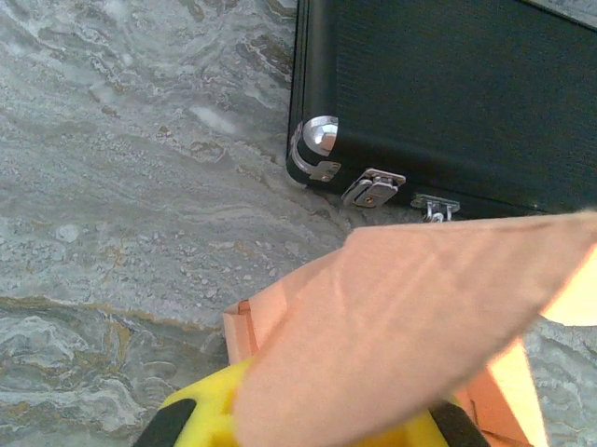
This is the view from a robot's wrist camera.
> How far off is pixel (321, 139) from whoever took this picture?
approx. 19.5 centimetres
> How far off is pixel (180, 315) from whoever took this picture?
approx. 19.7 centimetres
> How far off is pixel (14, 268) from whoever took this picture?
approx. 18.1 centimetres
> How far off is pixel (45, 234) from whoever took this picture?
approx. 19.1 centimetres
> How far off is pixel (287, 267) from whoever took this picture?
approx. 22.7 centimetres
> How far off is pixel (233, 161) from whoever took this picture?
approx. 24.2 centimetres
